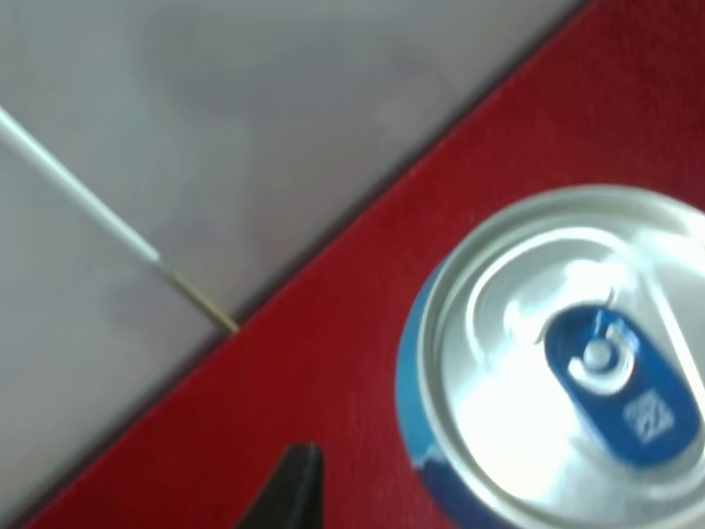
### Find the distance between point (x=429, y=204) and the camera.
30.8 centimetres.

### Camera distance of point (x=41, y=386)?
25.9 centimetres.

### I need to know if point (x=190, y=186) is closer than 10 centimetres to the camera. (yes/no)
No.

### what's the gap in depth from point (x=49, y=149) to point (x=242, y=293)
9.6 centimetres.

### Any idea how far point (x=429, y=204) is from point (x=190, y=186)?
11.0 centimetres.

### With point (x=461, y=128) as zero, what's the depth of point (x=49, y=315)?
-7.8 centimetres.

